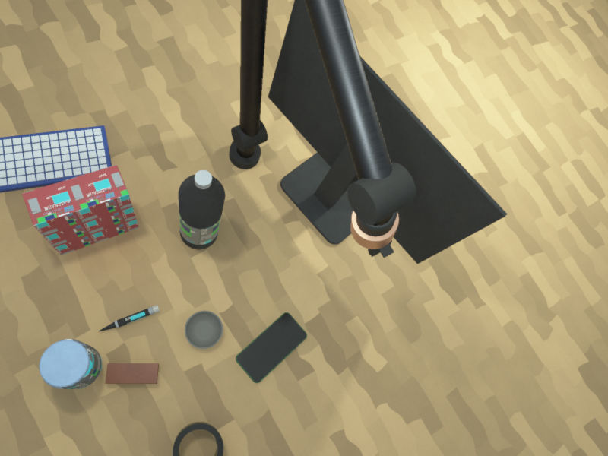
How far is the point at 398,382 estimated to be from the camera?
1125 mm

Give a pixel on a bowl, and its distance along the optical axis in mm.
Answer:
(204, 329), 1058 mm

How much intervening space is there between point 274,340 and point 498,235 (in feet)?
2.249

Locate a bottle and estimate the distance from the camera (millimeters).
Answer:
(200, 210), 890 millimeters

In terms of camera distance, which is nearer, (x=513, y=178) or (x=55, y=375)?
(x=55, y=375)

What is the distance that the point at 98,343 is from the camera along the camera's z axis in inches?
39.58

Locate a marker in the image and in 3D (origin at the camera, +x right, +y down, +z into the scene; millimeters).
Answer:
[132, 318], at (-366, 192, 1021)

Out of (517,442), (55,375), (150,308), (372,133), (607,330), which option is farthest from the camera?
(607,330)

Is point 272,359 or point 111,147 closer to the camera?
point 272,359

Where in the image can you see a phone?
(270,347)

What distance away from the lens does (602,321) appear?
51.44 inches

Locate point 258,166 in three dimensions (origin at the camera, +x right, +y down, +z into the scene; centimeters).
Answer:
(-11.5, -15.6, 121.7)

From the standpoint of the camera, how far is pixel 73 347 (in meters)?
0.872

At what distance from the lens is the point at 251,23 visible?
0.817 m

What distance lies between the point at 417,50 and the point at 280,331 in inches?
37.41

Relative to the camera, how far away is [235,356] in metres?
1.057

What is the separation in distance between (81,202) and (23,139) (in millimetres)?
338

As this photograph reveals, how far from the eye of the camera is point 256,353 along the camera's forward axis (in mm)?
1064

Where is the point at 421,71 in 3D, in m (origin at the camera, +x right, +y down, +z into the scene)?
(0.353, -0.472, 1.439)

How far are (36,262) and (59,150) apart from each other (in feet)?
0.859

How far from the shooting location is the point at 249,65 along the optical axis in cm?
90.1
